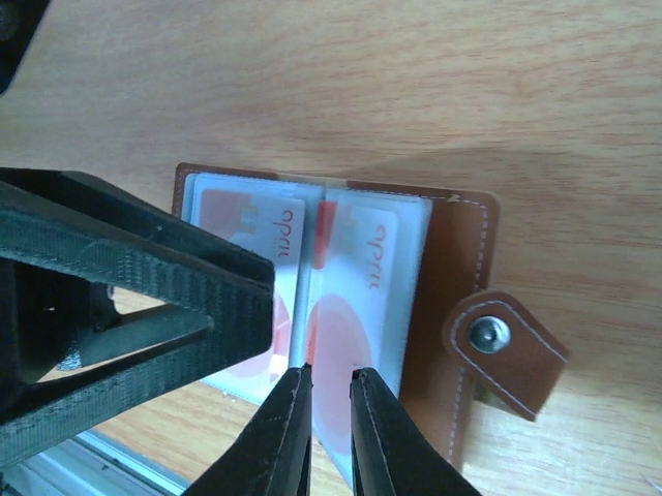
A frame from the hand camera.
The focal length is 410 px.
- What lateral correction lines the TCP up with the card holder at column 465, row 235?
- Should be 46 millimetres to the right.
- Quick one: depth of the card holder at column 465, row 235?
- 138 millimetres.
- How much higher or lower than the tool line is the card holder at column 465, row 235, as seen by the wrist camera?
- Looks like 15 millimetres up.
